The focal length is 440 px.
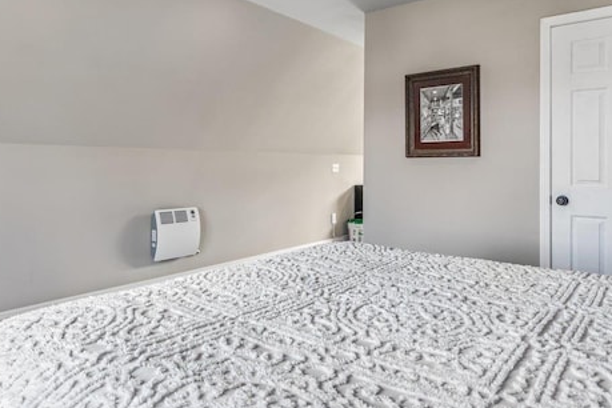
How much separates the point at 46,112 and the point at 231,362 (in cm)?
279

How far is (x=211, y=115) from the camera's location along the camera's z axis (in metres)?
4.04

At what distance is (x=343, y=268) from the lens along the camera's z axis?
1.94 m

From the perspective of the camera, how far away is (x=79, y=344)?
3.60 ft

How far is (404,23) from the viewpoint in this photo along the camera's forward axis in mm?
3557

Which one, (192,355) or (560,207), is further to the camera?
(560,207)

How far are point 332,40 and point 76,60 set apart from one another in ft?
8.08

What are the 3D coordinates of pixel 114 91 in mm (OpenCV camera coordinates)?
(-1436, -844, 3247)

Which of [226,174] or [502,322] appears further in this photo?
[226,174]

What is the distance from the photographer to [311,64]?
443cm

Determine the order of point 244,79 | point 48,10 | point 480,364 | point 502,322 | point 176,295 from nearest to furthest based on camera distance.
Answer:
point 480,364 < point 502,322 < point 176,295 < point 48,10 < point 244,79

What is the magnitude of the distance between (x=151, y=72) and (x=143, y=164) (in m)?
0.83

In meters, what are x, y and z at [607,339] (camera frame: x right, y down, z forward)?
(0.76, 0.34, 1.16)

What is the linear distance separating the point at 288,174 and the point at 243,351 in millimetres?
4126

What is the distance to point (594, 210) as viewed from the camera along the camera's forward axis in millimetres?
2899

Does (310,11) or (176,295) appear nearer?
(176,295)

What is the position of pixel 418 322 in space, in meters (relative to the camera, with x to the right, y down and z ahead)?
(0.31, 0.33, 1.28)

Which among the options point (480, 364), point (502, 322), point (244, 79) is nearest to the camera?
point (480, 364)

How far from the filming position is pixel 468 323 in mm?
1276

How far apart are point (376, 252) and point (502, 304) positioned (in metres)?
0.89

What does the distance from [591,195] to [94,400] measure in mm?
3064

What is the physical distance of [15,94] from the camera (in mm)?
2816

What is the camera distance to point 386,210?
3.79m
